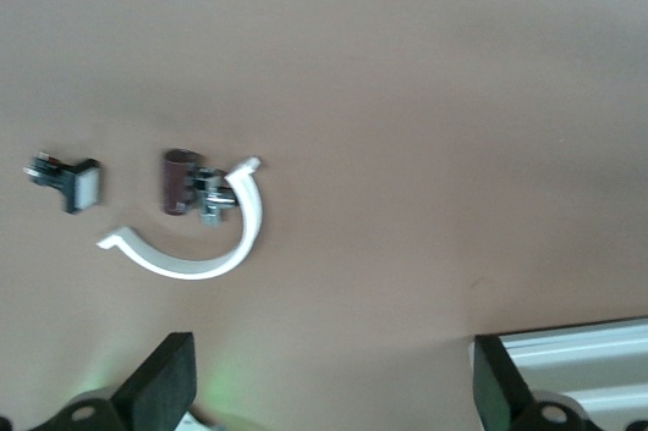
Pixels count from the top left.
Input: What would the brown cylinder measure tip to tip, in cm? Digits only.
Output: 6.4
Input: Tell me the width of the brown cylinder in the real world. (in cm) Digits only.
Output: 2.8
